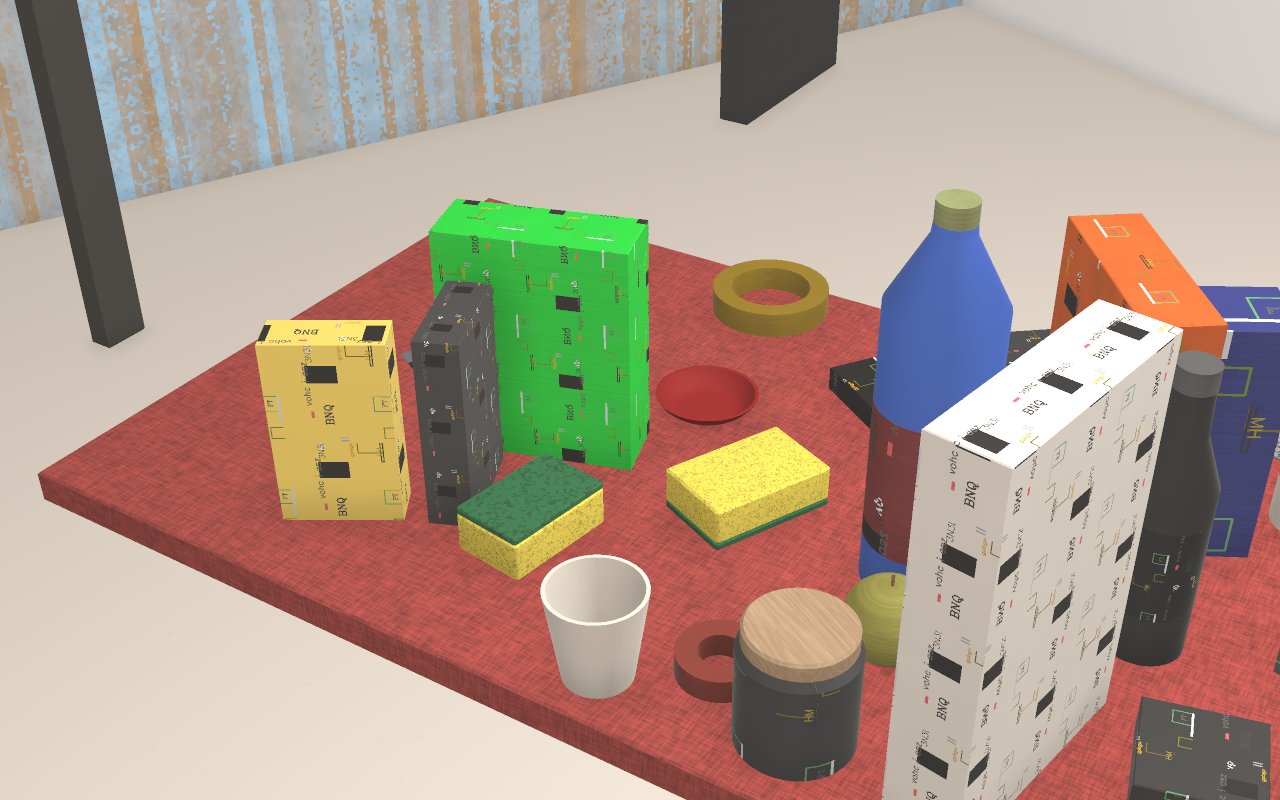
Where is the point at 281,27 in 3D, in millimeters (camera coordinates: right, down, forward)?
(-861, -895, 3754)

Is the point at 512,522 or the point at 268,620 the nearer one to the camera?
the point at 512,522

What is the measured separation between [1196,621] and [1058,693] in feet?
0.694

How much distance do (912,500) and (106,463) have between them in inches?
26.60

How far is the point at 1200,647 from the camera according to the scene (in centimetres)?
111.1

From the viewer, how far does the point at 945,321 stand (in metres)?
1.021

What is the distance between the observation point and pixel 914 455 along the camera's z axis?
1077 millimetres

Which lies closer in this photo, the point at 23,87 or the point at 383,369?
the point at 383,369

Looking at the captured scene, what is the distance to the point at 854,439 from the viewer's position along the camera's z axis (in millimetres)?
1335

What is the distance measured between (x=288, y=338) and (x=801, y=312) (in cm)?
51.8

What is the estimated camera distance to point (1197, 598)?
1156 millimetres

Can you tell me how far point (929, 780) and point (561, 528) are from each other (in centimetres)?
37.5

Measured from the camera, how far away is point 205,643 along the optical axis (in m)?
2.416

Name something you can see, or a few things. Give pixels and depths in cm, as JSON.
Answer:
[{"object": "jar", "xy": [797, 684], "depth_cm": 96.0}, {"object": "bottle", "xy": [1175, 518], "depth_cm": 102.5}]

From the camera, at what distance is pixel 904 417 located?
1067 mm

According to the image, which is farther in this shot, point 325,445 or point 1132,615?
point 325,445

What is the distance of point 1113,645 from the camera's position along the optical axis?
1029 millimetres

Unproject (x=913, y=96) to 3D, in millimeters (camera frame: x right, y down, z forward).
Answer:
(747, -829, 4266)
